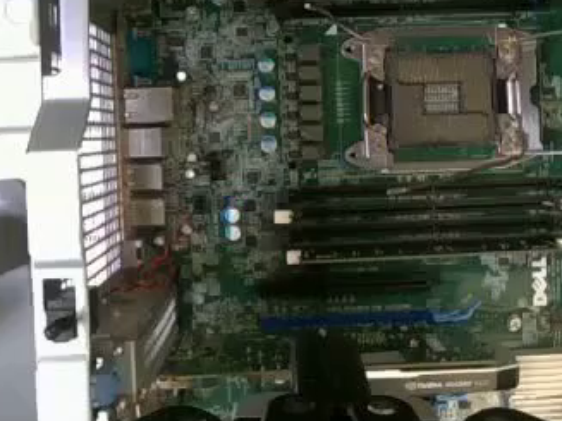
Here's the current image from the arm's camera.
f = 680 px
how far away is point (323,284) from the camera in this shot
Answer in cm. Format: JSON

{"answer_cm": 36.4}

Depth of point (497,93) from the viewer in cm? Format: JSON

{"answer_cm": 35.4}

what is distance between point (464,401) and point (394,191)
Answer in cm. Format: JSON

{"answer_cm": 11.9}

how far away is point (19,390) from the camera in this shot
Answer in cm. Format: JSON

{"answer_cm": 38.2}

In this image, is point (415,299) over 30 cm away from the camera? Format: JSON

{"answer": true}

